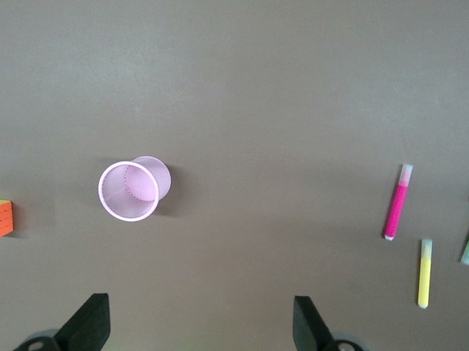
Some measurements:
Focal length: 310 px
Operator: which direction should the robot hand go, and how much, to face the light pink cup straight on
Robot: Slide 14.5 cm left and 4.2 cm up.
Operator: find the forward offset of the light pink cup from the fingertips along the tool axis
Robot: Close to 38.6 cm.
